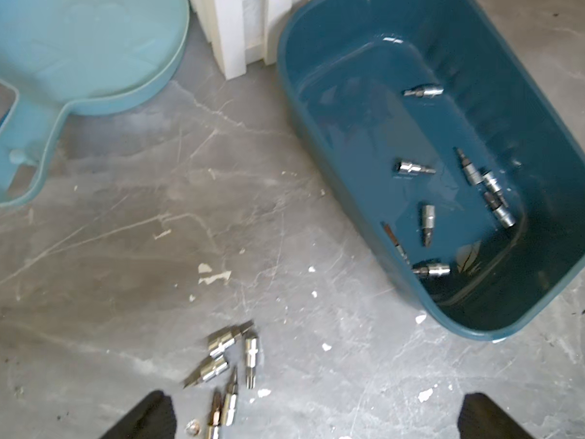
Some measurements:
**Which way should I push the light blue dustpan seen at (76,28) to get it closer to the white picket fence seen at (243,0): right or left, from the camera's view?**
Right

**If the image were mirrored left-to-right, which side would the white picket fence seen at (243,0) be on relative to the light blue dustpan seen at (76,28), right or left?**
Left

